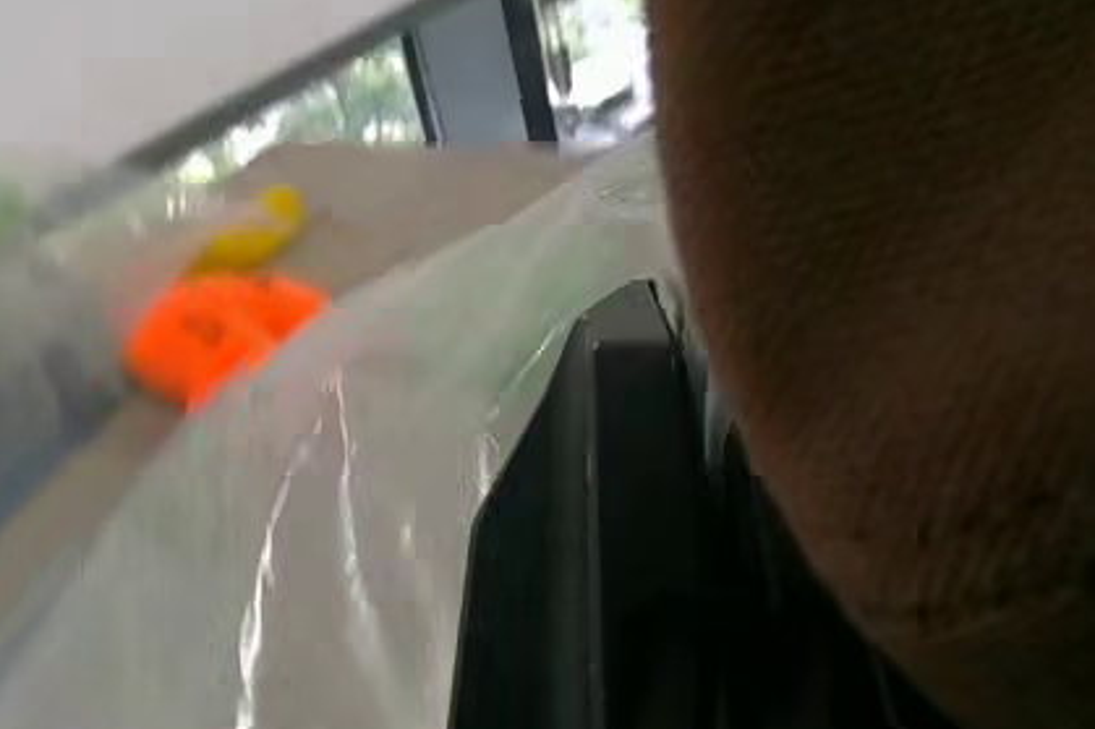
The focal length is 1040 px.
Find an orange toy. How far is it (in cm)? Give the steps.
Location: (212, 325)
Endpoints: (145, 384), (274, 277)
Size in pixels = sqrt((274 - 145)**2 + (384 - 277)**2) = 168 px
Real size ~ 7.3 cm
Depth = focal length * real size / size in pixels = 1040 * 7.3 / 168 = 45.2 cm
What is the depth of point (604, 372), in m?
0.072
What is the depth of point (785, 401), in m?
0.061
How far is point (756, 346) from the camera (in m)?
0.063
